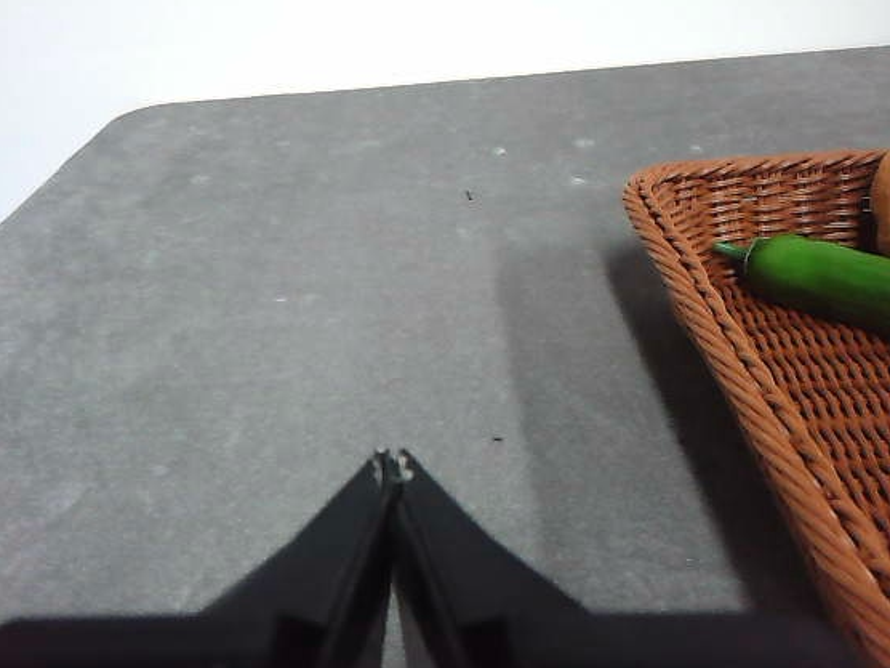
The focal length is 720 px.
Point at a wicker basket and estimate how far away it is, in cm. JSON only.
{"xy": [804, 382], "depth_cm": 29.8}
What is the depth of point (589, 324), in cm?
36.2
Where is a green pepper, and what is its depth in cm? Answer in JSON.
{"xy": [825, 279], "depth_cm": 31.7}
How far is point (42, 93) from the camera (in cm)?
74.2
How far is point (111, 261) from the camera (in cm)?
46.5
